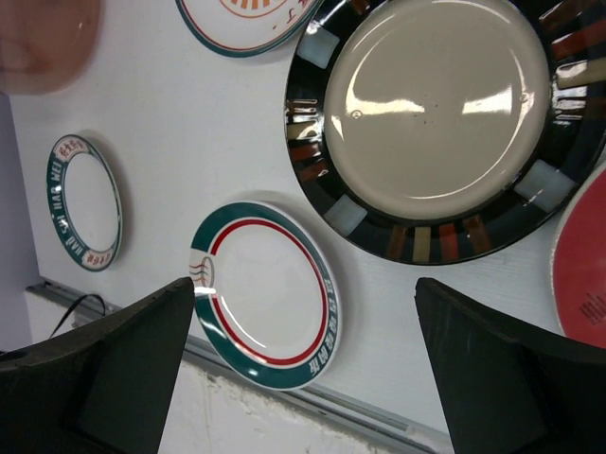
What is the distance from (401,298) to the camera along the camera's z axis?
30.9cm

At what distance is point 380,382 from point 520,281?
0.501 ft

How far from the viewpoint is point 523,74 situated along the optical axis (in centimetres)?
23.5

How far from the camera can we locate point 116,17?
17.44 inches

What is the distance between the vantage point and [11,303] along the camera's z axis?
0.72m

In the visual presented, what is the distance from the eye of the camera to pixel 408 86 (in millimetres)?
275

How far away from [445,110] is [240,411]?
396 millimetres

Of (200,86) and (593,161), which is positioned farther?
(200,86)

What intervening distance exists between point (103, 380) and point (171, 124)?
1.279 ft

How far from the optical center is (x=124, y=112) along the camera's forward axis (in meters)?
0.47

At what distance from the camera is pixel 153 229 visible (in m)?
0.48

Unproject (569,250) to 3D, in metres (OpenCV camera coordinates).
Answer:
(0.157, 0.012, 0.221)

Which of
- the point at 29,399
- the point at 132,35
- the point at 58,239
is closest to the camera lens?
the point at 29,399

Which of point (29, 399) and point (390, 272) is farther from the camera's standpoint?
point (390, 272)

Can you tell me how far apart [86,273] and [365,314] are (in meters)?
0.49

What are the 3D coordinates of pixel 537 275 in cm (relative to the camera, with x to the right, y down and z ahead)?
(15.6, 3.1, 25.1)

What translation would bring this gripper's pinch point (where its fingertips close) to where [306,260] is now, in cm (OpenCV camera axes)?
(0.1, 0.6, 20.2)

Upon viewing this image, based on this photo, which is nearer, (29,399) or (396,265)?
(29,399)

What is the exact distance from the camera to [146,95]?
0.44m

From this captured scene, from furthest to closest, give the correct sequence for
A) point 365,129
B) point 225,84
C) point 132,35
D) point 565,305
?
point 132,35 → point 225,84 → point 365,129 → point 565,305

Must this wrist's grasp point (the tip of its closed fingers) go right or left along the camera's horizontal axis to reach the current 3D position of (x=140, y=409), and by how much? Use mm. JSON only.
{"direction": "left", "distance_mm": 44}

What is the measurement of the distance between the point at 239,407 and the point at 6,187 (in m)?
0.60

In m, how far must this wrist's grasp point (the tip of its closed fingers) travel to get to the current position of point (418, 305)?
0.05

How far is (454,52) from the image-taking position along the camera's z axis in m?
0.25

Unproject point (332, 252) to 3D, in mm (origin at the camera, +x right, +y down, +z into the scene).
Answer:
(23, 20, 338)

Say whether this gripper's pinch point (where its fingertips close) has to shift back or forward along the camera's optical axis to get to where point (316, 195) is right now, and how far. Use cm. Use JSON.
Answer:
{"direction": "forward", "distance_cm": 16.2}

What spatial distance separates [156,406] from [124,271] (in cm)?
48.0
